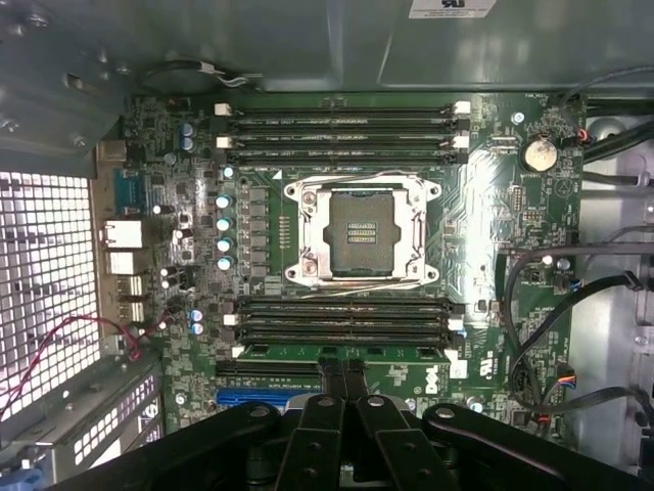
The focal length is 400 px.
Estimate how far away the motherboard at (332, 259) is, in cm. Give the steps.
Real size ≈ 26.6 cm
Endpoints: (109, 263), (518, 257)
Size in the image = sqrt((518 - 109)^2 + (263 - 257)^2) = 409 px
Distance = focal length * real size / size in the image = 400 * 26.6 / 409 = 26.0 cm
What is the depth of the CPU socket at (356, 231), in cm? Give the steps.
Real size ≈ 8.4 cm
Endpoints: (298, 231), (425, 231)
Size in the image = 425 - 298 = 127 px
Distance = focal length * real size / size in the image = 400 * 8.4 / 127 = 26.5 cm
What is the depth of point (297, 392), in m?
0.28
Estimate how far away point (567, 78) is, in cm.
23.5
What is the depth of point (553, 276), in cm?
26.5
